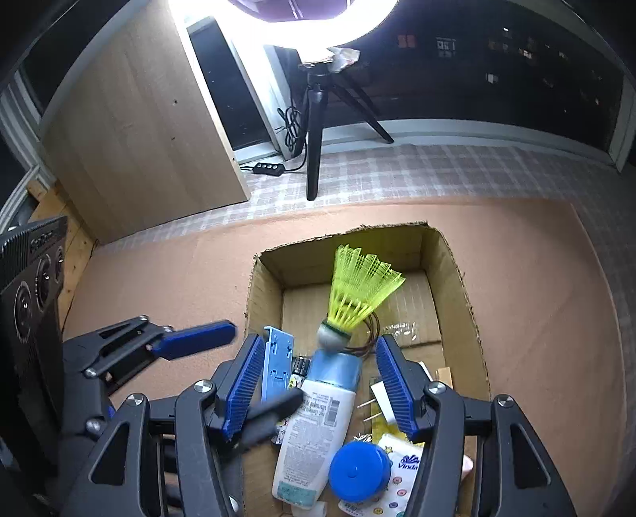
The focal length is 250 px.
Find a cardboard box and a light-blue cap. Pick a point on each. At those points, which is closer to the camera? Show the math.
Cardboard box: pixel (290, 282), depth ≈ 25.9 cm
Light-blue cap: pixel (334, 368), depth ≈ 18.5 cm
Depths: 18.5 < 25.9
Closer to the camera: light-blue cap
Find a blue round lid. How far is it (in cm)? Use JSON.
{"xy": [361, 467], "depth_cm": 12.7}
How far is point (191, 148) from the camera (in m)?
0.310
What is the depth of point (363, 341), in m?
0.215
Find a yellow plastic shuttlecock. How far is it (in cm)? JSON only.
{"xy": [363, 280], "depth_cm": 19.1}
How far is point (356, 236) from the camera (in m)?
0.211
